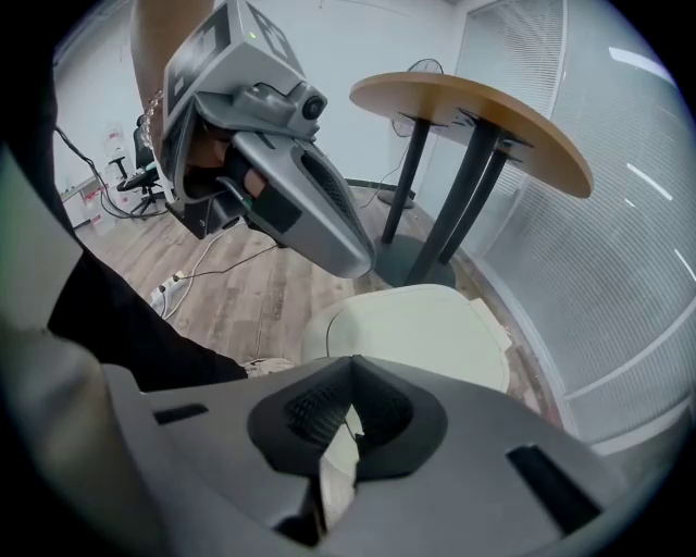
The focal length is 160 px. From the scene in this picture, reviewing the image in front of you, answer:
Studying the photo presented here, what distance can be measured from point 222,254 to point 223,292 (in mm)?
277

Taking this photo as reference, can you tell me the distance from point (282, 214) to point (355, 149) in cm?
185.9

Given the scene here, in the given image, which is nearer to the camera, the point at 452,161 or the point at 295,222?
the point at 295,222

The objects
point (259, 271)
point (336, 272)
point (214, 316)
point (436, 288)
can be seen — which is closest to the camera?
point (336, 272)

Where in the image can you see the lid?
(419,326)

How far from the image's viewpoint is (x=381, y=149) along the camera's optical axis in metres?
1.453

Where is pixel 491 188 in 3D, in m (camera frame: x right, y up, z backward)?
(0.696, 0.432, -0.613)

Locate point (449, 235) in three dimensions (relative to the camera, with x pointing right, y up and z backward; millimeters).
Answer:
(365, 149, -546)

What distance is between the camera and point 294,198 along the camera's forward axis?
76 mm

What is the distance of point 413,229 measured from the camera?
1.231 metres

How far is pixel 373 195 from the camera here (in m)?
1.612

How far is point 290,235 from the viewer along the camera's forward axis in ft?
0.289

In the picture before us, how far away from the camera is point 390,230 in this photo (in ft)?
3.073

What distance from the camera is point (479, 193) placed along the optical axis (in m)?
0.652

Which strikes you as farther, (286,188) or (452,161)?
(452,161)

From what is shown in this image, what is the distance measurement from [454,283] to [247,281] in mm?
1077

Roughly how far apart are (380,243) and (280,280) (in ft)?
2.003

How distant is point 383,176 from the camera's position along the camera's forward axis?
1.671 m
